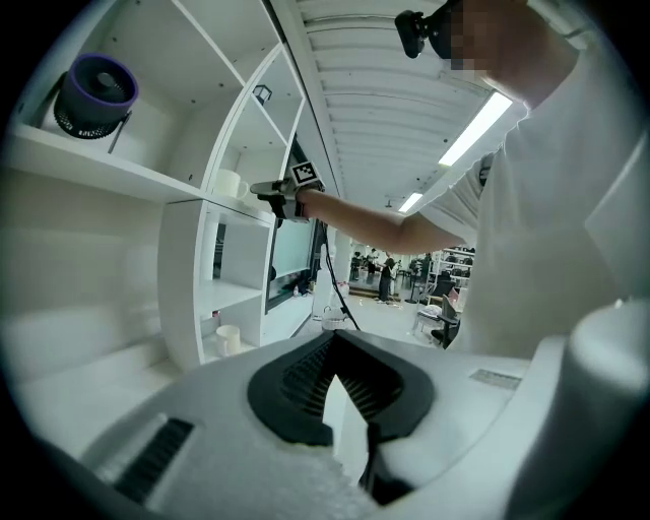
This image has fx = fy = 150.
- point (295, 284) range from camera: 2.73 m.
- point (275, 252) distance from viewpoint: 1.90 m.
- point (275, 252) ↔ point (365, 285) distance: 2.92 m.
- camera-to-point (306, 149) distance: 2.08 m.
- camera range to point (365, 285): 4.12 m.
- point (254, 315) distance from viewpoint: 0.54 m.
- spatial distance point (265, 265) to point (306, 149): 2.30 m.
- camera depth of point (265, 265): 0.54 m.
